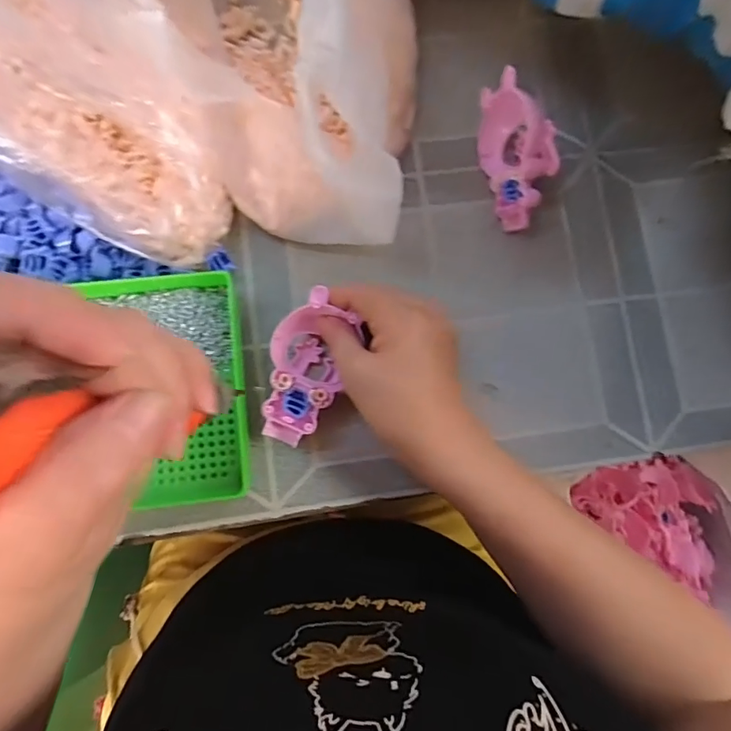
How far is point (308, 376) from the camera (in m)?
0.309
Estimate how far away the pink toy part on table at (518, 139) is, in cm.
34.6
